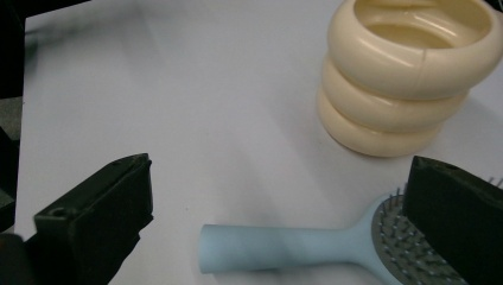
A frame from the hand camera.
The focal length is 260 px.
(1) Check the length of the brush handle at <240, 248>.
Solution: approx. 4.0 inches
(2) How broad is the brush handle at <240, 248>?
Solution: approx. 1.0 inches
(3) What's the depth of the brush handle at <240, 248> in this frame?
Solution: approx. 6.6 inches
